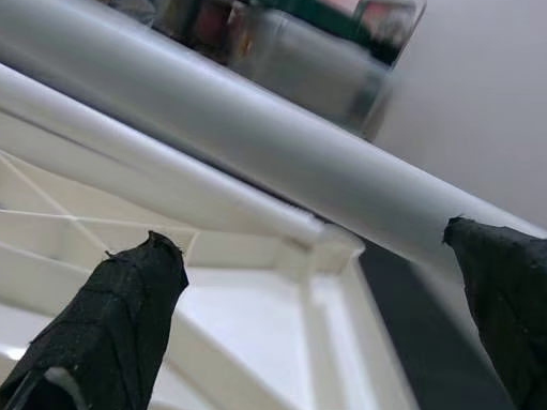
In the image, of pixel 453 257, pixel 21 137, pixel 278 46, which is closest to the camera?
pixel 453 257

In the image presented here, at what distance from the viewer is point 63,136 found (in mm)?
348

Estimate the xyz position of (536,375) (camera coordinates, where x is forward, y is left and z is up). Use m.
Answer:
(0.071, -0.044, -0.028)

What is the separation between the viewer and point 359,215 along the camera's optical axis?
4.51 inches

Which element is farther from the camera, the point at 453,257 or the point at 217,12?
the point at 217,12

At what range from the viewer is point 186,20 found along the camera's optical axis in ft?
2.963

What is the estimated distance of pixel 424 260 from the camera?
0.113 m

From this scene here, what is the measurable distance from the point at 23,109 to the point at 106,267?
314mm

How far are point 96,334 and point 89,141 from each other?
316mm

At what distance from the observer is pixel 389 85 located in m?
0.830

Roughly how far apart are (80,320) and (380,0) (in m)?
0.951

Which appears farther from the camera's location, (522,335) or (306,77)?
(306,77)

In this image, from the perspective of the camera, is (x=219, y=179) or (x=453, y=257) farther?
(x=219, y=179)

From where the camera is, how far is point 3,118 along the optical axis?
13.39 inches

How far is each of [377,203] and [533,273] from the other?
45 millimetres

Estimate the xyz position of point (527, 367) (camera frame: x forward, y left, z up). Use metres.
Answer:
(0.074, -0.044, -0.028)

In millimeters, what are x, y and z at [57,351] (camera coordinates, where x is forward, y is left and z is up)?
(62, 30, -20)

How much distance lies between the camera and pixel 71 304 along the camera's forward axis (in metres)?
0.072

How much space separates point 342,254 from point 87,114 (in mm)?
237

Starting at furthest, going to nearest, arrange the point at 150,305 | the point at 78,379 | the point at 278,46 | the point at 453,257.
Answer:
the point at 278,46 → the point at 453,257 → the point at 150,305 → the point at 78,379

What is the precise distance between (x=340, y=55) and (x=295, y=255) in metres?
0.538

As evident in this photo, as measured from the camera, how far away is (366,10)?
0.902 m

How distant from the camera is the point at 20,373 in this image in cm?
6.0
